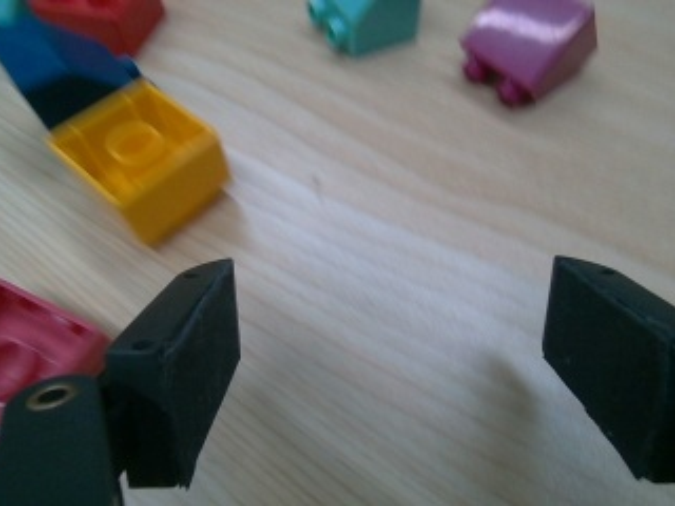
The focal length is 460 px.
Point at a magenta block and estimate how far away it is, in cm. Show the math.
Pixel: (530, 39)
Opposite edges: (467, 53), (589, 53)
Size in pixels = 589 − 467 = 122 px
Real size ≈ 4.3 cm
Distance from the camera = focal length × real size / size in pixels = 460 × 4.3 / 122 = 16.2 cm
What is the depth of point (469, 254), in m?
0.130
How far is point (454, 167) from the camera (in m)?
0.146
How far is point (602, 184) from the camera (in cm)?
14.4
